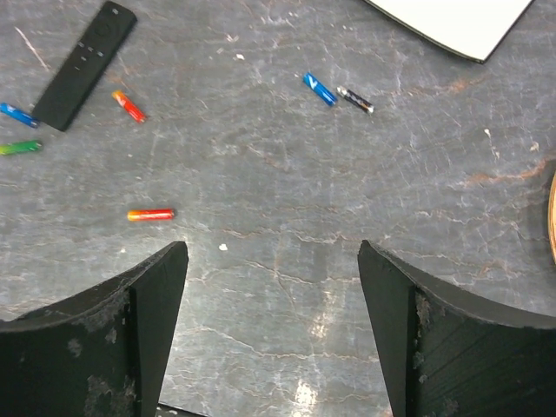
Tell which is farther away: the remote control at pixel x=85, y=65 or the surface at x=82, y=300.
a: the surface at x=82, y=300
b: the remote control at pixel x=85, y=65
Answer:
b: the remote control at pixel x=85, y=65
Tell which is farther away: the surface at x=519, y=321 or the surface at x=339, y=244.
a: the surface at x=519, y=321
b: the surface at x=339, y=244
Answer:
b: the surface at x=339, y=244
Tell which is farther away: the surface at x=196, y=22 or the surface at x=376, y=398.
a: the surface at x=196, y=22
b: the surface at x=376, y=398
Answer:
a: the surface at x=196, y=22
